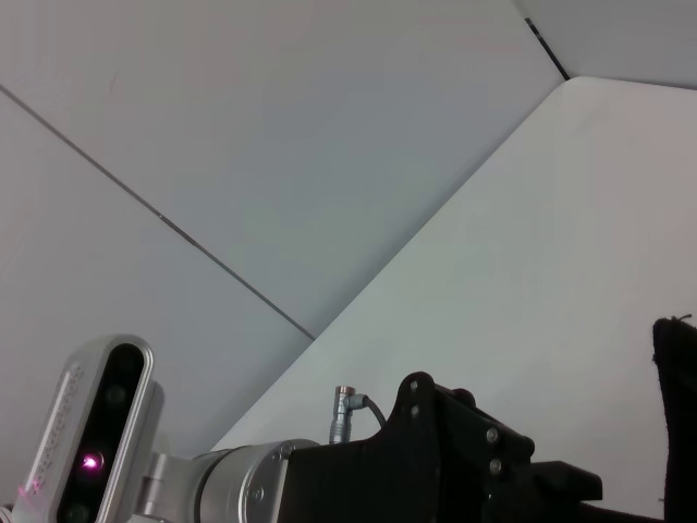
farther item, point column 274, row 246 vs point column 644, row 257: point column 274, row 246
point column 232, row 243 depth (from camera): 68 cm
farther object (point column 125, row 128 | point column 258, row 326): point column 258, row 326
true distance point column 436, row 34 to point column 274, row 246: 27 cm
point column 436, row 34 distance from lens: 68 cm
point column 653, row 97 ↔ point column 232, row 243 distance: 43 cm
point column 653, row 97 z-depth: 61 cm
